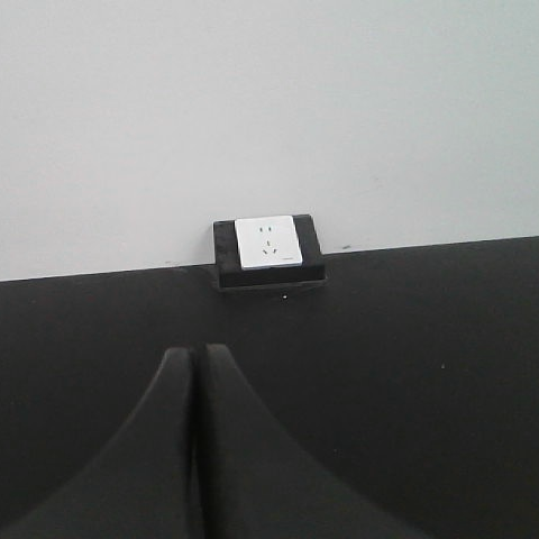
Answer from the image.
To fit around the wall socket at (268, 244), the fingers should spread 8.5 cm.
